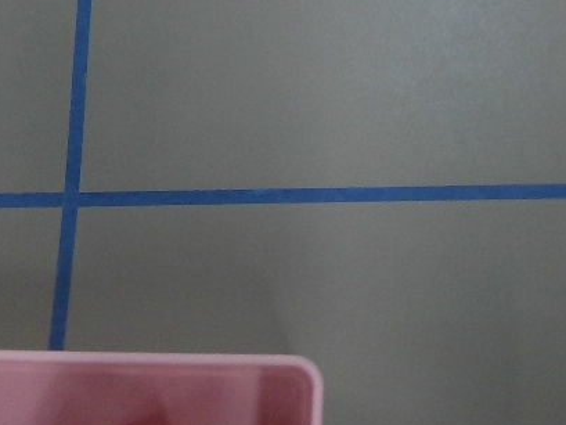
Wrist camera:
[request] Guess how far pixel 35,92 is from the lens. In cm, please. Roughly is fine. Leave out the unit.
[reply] 46
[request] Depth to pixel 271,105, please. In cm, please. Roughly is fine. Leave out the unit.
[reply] 45
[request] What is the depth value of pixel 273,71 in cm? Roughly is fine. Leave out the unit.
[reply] 46
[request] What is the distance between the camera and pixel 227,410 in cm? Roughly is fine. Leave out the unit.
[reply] 41
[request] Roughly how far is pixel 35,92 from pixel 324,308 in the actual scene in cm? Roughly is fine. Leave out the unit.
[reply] 25
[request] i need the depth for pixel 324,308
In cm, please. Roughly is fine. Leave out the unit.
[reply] 42
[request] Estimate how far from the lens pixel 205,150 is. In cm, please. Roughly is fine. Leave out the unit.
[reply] 45
